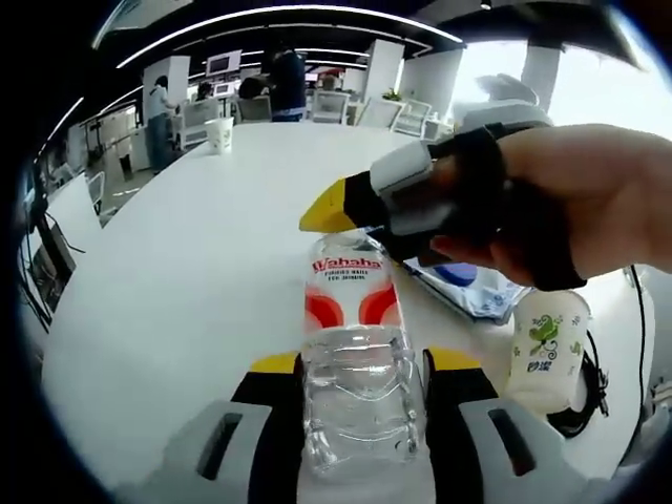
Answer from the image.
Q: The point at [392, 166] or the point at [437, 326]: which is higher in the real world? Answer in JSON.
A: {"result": "point at [392, 166]"}
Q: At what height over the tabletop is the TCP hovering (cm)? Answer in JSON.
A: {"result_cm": 1.7}
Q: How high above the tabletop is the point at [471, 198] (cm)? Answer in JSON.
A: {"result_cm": 10.5}
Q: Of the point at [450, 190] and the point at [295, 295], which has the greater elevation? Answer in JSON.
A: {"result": "point at [450, 190]"}
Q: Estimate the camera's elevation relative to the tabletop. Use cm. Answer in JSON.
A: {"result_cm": 13.8}
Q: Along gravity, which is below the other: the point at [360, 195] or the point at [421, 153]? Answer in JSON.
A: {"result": "point at [360, 195]"}
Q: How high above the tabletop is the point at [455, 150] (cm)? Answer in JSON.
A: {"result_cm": 12.3}
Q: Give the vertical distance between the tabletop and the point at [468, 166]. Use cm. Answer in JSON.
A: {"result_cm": 11.9}
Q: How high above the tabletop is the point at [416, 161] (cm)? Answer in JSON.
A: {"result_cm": 11.2}
